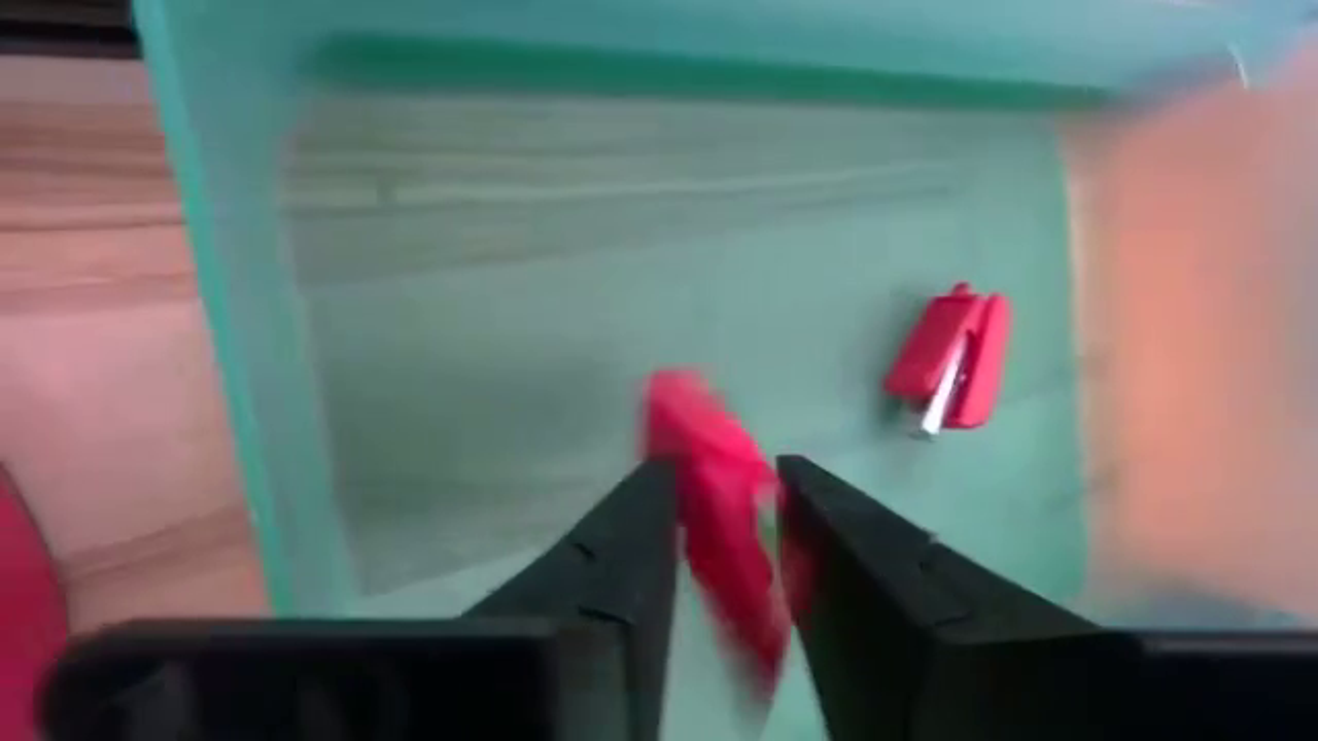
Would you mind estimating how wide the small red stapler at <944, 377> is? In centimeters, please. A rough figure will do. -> 3 cm
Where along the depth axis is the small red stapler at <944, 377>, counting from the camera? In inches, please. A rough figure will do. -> 7 in
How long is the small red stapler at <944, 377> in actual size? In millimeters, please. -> 45 mm
